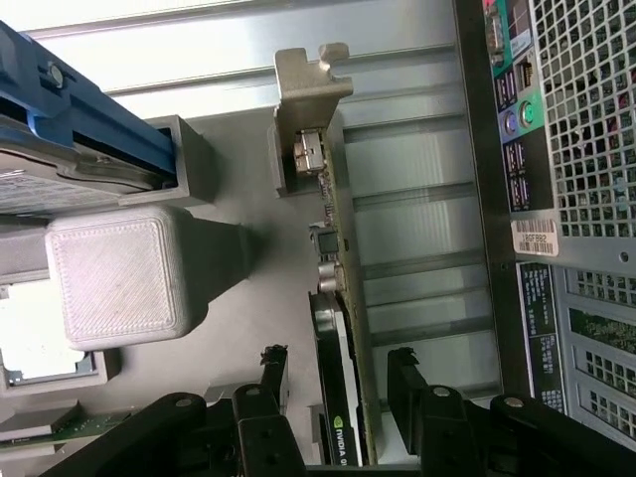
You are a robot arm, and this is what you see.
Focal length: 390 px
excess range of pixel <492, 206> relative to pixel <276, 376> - 8.5 centimetres.
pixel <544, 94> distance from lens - 16.8 centimetres.
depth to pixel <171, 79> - 22.2 centimetres.
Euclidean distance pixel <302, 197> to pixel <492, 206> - 10.3 centimetres.
